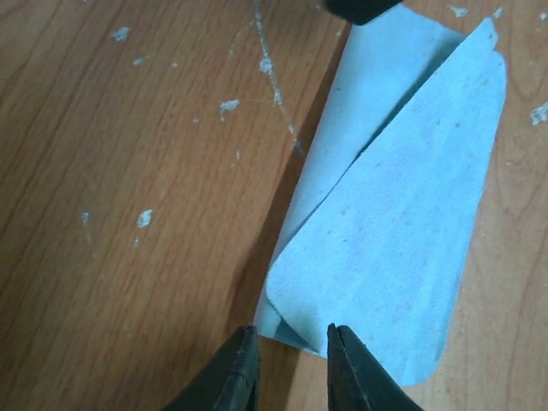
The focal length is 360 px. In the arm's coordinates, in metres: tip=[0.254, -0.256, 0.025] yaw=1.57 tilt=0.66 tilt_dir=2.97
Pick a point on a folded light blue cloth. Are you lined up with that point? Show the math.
Folded light blue cloth: at (391, 208)
Where the gripper would land if it went straight down: (290, 345)
Gap right in the picture ~ 0.036 m
Gap up in the picture ~ 0.043 m
Picture right, in the arm's axes = (cos(yaw), sin(yaw)) = (cos(1.57), sin(1.57)) = (0.001, 1.000)
Picture up, in the arm's axes = (-sin(yaw), cos(yaw)) = (-1.000, 0.001)
Move = gap right * picture right + gap up * picture up = 0.036 * (0.001, 1.000) + 0.043 * (-1.000, 0.001) = (-0.043, 0.036) m
Goal = tip + move = (0.254, -0.256) + (-0.043, 0.036) = (0.211, -0.220) m
Distance to move = sqrt((-0.043)**2 + 0.036**2) = 0.056 m
Lined up (within 0.02 m)? 0.056 >= 0.02, so no
